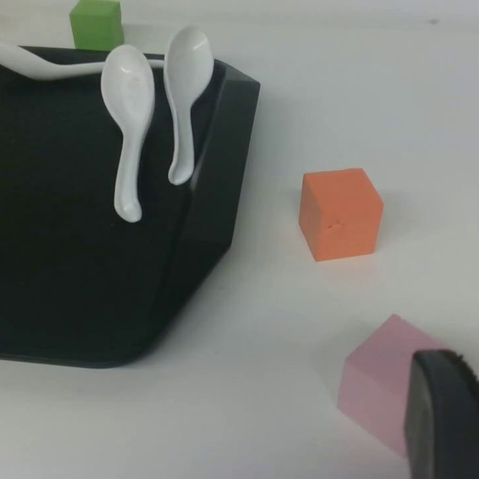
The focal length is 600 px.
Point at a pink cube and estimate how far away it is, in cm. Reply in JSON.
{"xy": [376, 370], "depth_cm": 24.5}
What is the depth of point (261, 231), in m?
0.363
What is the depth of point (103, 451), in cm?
25.8
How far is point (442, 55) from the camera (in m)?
0.533
